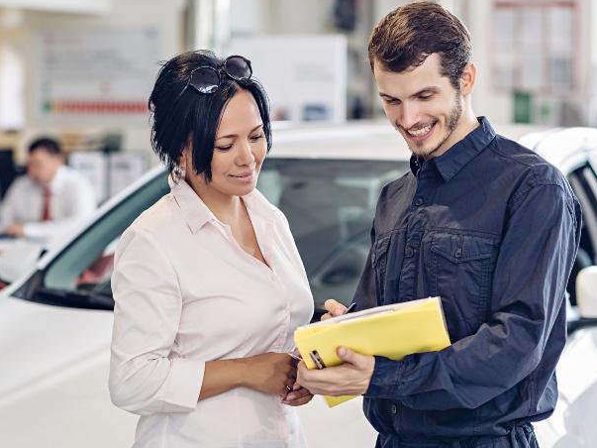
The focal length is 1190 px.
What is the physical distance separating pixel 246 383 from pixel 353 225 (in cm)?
118

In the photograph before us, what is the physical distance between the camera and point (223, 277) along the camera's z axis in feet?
5.91

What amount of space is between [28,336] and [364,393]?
117 centimetres

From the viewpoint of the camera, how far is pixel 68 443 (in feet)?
7.02

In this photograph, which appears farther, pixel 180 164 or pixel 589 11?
pixel 589 11

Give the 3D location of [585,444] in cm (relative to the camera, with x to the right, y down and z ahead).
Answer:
(61, 47, 254)

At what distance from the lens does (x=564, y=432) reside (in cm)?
244

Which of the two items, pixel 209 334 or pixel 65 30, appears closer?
pixel 209 334

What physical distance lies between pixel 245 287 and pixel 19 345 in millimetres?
968

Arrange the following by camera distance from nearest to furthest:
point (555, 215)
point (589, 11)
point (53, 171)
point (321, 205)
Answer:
point (555, 215)
point (321, 205)
point (53, 171)
point (589, 11)

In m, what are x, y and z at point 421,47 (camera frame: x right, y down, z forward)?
(0.18, -0.25, 1.69)

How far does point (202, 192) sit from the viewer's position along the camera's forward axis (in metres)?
1.85

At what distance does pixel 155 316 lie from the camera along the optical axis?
1.74 meters

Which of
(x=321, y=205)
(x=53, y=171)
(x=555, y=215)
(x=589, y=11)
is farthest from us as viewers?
(x=589, y=11)

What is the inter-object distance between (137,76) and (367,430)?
642 cm

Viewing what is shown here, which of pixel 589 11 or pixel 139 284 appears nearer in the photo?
pixel 139 284

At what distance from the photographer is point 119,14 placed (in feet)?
28.4

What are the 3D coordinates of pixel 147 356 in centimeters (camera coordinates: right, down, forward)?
(-22, 19, 173)

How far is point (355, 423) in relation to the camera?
2.21 m

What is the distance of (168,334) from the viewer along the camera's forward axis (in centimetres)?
174

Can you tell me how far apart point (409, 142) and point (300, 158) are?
129 centimetres

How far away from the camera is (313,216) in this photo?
2.95m

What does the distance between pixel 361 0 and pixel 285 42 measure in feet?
11.5
